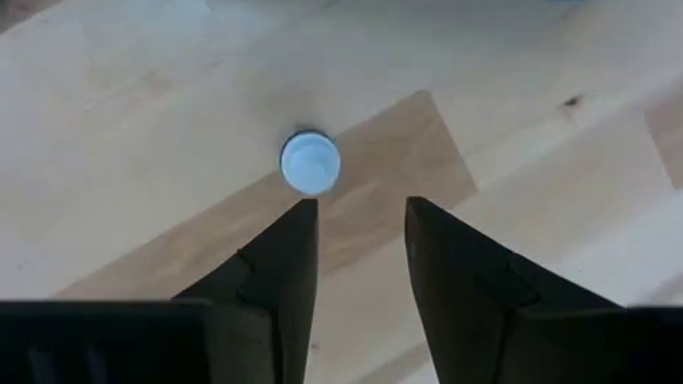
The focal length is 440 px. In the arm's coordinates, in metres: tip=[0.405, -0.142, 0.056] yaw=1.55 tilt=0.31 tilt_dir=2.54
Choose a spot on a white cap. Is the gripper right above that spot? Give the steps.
White cap: pixel (309, 157)
Spot straight below the gripper: (325, 179)
Gap right in the image ~ -0.011 m
Gap up in the image ~ 0.013 m
Image right, in the arm's axes = (cos(yaw), sin(yaw)) = (cos(1.55), sin(1.55)) = (0.021, 1.000)
Image up, in the arm's axes = (-sin(yaw), cos(yaw)) = (-1.000, 0.021)
Move = gap right * image right + gap up * image up = -0.011 * (0.021, 1.000) + 0.013 * (-1.000, 0.021) = (-0.013, -0.011) m
New position = tip + move = (0.405, -0.142) + (-0.013, -0.011) = (0.392, -0.153) m
Length of the move = sqrt((-0.013)**2 + (-0.011)**2) = 0.017 m
Lined up (within 0.02 m)? 0.017 < 0.02, so yes
